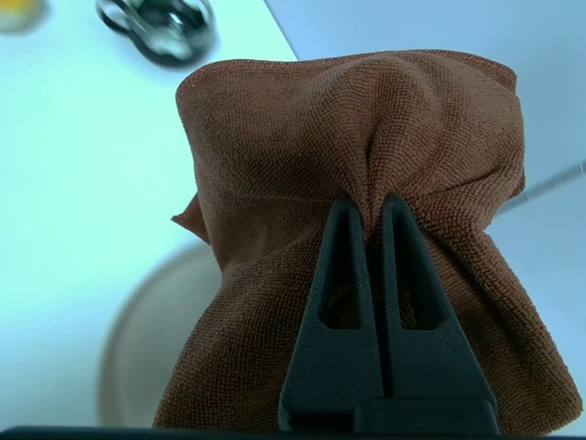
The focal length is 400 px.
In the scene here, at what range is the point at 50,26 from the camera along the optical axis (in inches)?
16.20

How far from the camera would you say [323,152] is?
130mm

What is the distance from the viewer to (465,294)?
0.13 m

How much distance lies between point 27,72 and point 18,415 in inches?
11.35

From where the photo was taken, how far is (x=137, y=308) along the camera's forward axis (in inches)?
13.26

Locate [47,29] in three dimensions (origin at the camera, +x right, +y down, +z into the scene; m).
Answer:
(-0.236, -0.184, 0.409)

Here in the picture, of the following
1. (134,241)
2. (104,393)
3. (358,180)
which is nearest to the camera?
(358,180)

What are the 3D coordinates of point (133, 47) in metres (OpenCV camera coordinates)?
(-0.169, -0.183, 0.442)

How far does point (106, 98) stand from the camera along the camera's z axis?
0.41 meters

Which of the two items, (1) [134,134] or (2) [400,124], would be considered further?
(1) [134,134]

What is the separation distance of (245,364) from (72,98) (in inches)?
14.30

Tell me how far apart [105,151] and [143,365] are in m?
0.20

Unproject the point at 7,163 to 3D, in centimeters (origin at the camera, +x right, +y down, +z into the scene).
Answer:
(-23.1, -4.6, 34.5)

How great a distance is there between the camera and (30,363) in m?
0.30

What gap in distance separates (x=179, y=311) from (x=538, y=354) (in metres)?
0.29

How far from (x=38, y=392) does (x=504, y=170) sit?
327 millimetres

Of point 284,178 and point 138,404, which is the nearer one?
point 284,178

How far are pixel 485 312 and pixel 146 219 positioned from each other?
0.32 meters

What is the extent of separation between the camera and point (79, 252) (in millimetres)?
339

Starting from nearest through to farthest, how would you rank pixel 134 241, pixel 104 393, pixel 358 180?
pixel 358 180, pixel 104 393, pixel 134 241

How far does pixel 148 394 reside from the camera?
31.4 centimetres

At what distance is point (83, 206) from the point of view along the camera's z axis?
355 mm

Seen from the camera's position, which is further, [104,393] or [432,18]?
[432,18]
